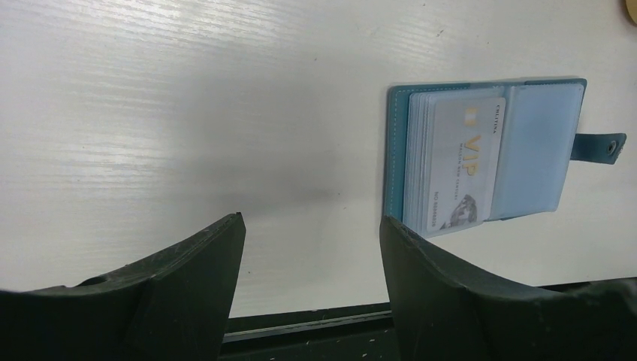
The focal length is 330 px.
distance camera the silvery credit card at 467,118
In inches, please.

I'd estimate 8.0 inches.

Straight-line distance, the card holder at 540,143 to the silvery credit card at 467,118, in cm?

Roughly 7.0 centimetres in a straight line.

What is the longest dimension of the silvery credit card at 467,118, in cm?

I'd guess 8.8 centimetres.

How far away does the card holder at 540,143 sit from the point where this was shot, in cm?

Roughly 22.8 centimetres.

